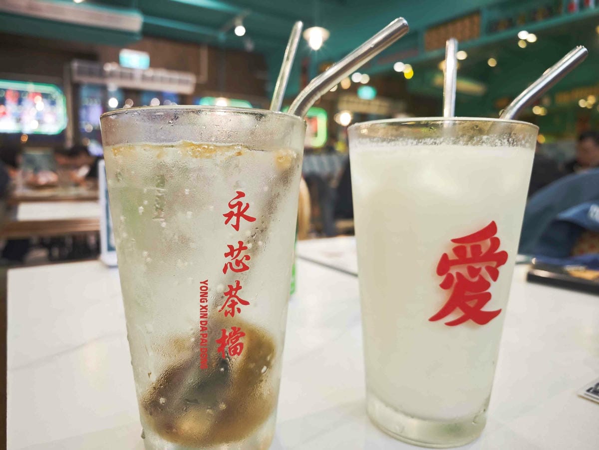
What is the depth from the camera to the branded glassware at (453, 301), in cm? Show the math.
Edge pixels: (441, 117), (441, 447)
Real size across the view: about 17.4 cm
Size in pixels = 447 - 117 = 330 px
Focal length: about 400 px
Distance = focal length * real size / size in pixels = 400 * 17.4 / 330 = 21.1 cm
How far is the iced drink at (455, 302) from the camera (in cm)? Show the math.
Edge pixels: (443, 118), (443, 447)
Real size across the view: about 17.4 cm
Size in pixels = 447 - 118 = 329 px
Distance = focal length * real size / size in pixels = 400 * 17.4 / 329 = 21.2 cm
